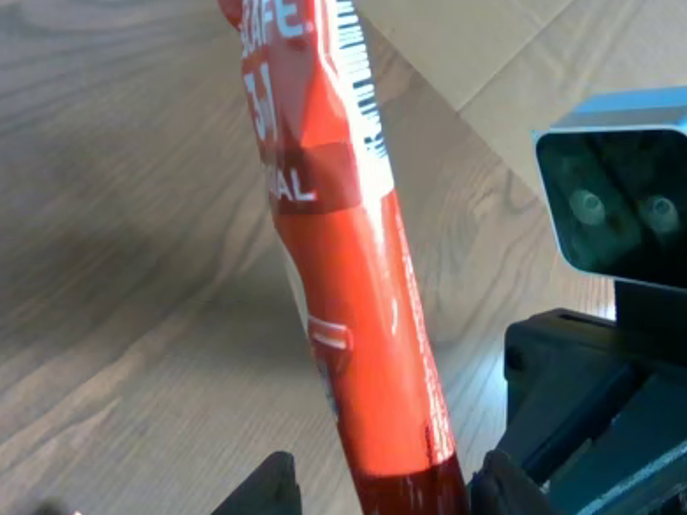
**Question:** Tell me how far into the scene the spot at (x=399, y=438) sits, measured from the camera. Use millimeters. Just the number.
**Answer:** 81

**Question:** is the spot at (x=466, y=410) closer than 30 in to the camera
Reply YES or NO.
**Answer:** YES

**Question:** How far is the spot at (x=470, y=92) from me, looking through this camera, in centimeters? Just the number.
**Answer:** 86.6

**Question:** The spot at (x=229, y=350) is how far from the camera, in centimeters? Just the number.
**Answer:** 45.0

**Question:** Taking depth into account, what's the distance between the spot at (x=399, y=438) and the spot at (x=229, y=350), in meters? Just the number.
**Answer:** 0.384

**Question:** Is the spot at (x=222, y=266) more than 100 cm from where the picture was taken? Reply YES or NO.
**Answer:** NO

